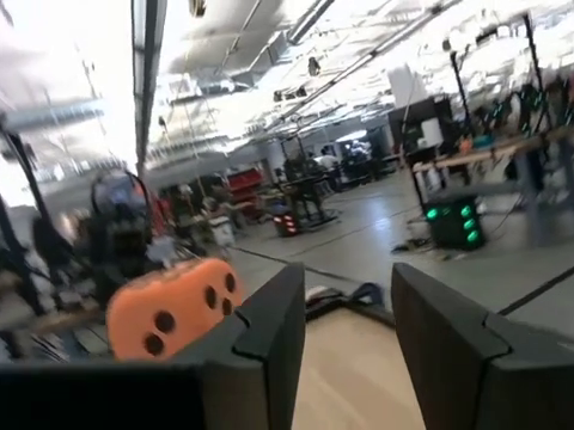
Prompt: Checking: how far is pixel (97, 35) from my camera right now?
A: 96cm
B: 372cm
C: 237cm
D: 151cm
Response: B

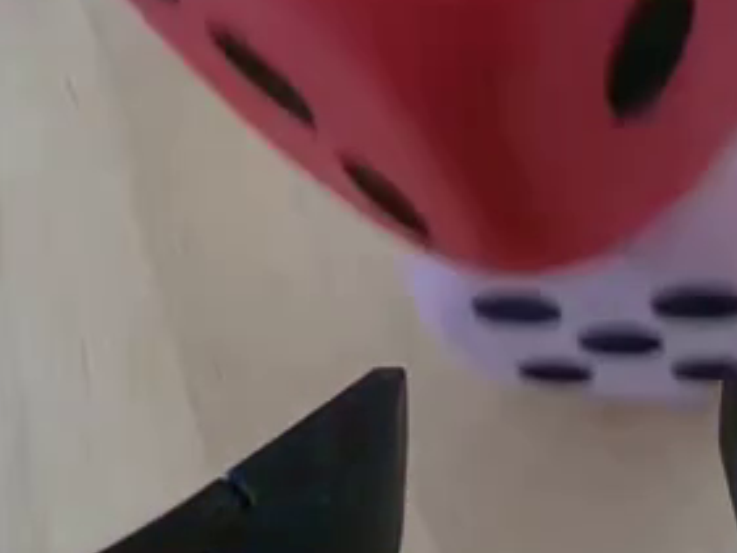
Prompt: Checking: how far is pixel (163, 334) from my camera right now?
A: 36cm
B: 52cm
C: 25cm
D: 74cm
Response: C

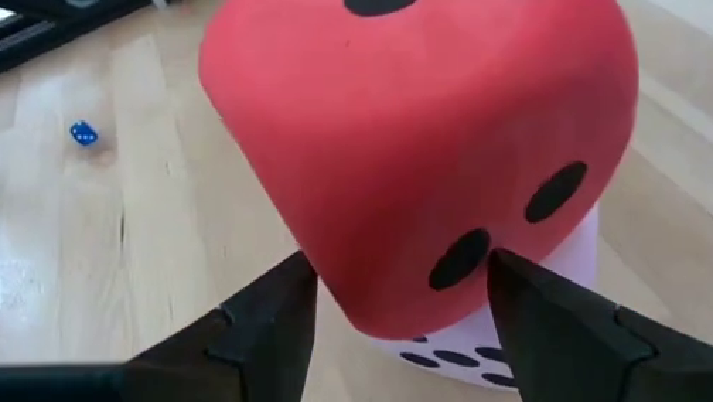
Prompt: Checking: how far is pixel (488, 211) from my camera right now?
A: 4cm
B: 21cm
C: 2cm
D: 10cm
Response: D

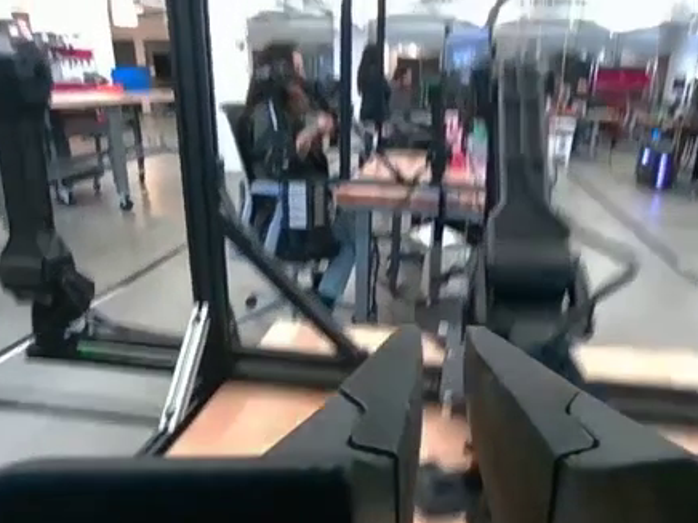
Prompt: Checking: how far is pixel (127, 53) from my camera right now?
A: 522cm
B: 786cm
Response: A

